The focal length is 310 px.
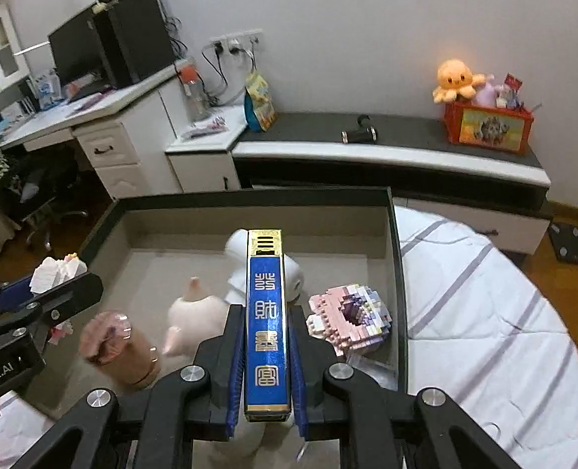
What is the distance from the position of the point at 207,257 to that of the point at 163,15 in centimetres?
135.2

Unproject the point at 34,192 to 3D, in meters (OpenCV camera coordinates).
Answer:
(-1.404, -0.244, 1.263)

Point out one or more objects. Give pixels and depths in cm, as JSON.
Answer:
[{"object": "dark open box", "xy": [249, 198], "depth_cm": 27.2}, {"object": "striped bed cover", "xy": [484, 310], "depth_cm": 20.5}, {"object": "pink jar", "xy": [120, 348], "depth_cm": 17.0}]

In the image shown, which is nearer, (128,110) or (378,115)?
(128,110)

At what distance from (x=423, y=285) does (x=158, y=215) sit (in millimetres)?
262

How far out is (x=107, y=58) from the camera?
0.914m

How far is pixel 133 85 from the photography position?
1.000 m

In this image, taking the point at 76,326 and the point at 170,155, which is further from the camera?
the point at 170,155

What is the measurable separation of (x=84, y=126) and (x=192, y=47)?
598 mm

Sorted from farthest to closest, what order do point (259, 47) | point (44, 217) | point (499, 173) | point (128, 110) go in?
point (44, 217) > point (259, 47) > point (128, 110) > point (499, 173)

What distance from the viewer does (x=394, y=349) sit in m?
0.167

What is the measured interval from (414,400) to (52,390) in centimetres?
28.0

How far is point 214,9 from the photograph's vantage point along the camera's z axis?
1.009 meters

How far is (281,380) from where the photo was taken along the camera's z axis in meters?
0.090

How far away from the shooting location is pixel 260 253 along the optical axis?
12.6 cm

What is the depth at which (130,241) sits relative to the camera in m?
0.313

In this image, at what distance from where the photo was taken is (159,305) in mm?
254

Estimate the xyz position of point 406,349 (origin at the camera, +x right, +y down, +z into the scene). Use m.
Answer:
(0.064, 0.061, 0.148)
